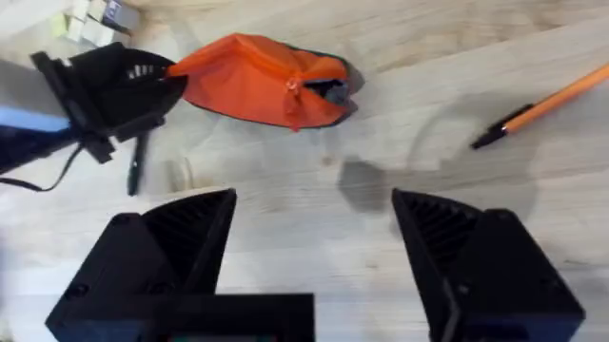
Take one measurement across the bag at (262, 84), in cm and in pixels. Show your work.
Physical size ≈ 8.9 cm
Opposite edges: (254, 121), (273, 40)
Size in pixels = √((273 − 254)² + (121 − 40)²) = 83 px
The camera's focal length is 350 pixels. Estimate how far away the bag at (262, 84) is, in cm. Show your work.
Depth = focal length × physical size ÷ size in pixels = 350 × 8.9 ÷ 83 = 37.5 cm
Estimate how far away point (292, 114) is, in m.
0.34
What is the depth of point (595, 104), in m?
0.31
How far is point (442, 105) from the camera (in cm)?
35.8
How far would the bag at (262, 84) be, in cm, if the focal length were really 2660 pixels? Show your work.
Depth = focal length × physical size ÷ size in pixels = 2660 × 8.9 ÷ 83 = 285.2 cm
